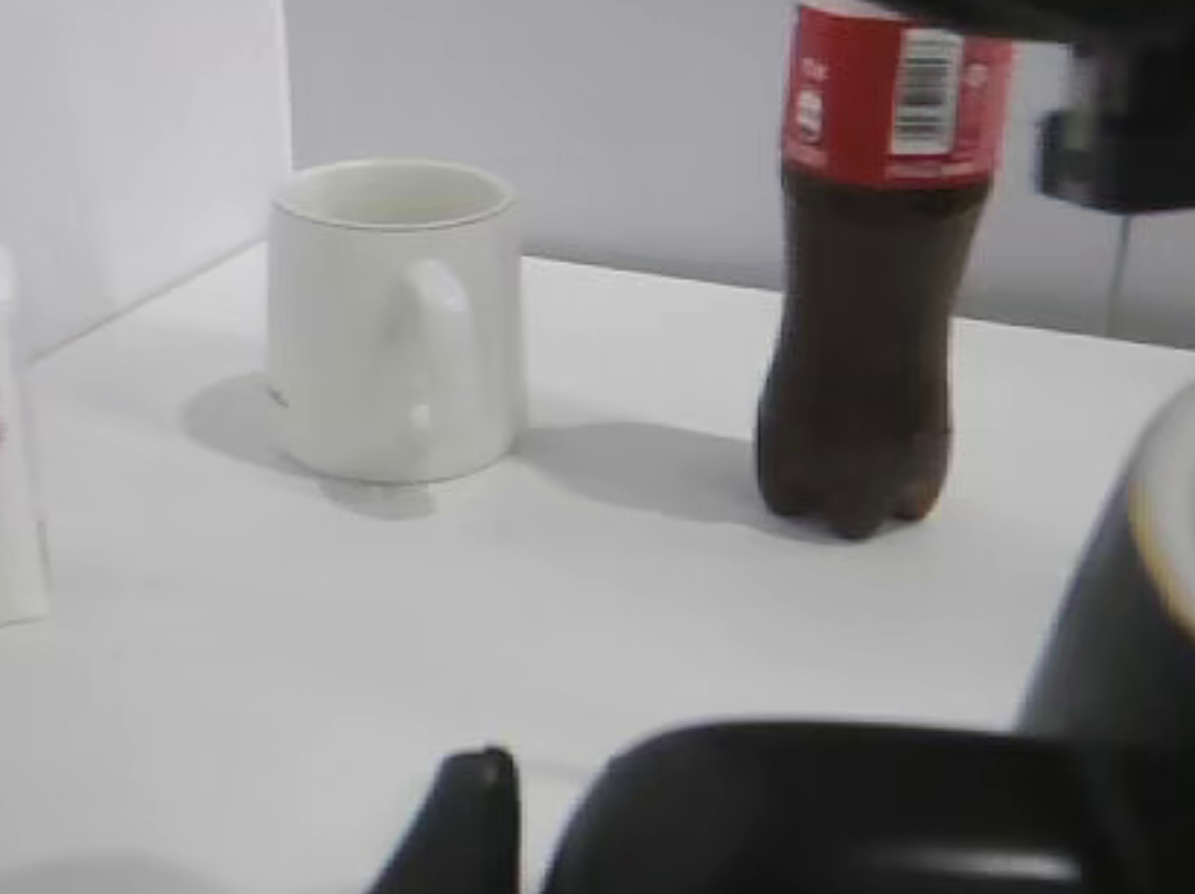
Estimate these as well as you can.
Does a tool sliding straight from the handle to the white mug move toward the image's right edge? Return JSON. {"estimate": "no"}
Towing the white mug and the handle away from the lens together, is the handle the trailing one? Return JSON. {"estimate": "yes"}
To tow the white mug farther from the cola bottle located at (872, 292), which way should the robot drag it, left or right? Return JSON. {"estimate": "left"}
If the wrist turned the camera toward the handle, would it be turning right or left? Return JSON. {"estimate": "right"}
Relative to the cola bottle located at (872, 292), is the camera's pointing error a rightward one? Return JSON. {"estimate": "no"}
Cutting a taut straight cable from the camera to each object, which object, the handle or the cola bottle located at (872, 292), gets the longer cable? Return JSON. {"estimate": "the cola bottle"}
